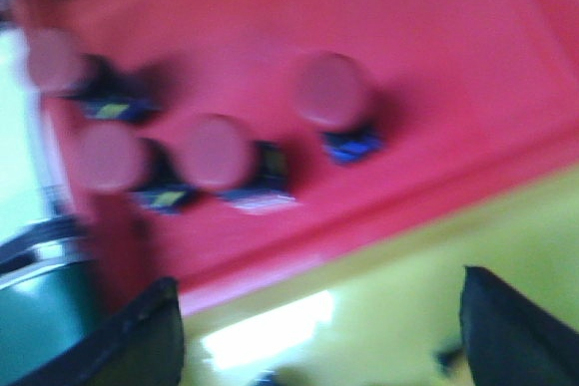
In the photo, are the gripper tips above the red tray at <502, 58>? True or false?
False.
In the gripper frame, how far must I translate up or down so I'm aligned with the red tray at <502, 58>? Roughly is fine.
Move 33 millimetres up.
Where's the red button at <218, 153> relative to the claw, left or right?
From what I can see, left.
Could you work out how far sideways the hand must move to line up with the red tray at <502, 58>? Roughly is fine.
108 millimetres to the right or so.
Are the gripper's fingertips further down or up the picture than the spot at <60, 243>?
The gripper's fingertips are further down in the picture.
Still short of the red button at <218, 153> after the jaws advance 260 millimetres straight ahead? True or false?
false
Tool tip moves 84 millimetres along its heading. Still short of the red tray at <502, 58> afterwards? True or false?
true
